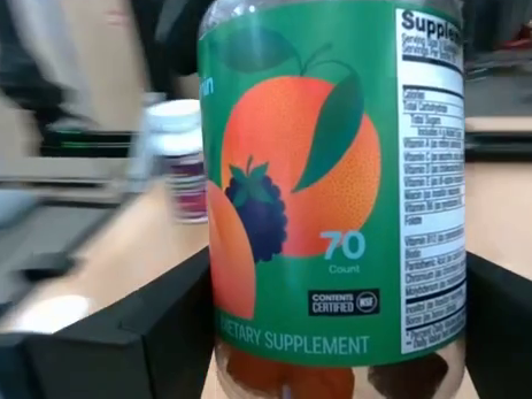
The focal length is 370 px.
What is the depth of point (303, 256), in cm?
6.9
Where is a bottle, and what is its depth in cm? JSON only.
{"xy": [330, 60], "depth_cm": 6.6}
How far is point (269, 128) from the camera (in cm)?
6.9
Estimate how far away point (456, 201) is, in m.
0.078
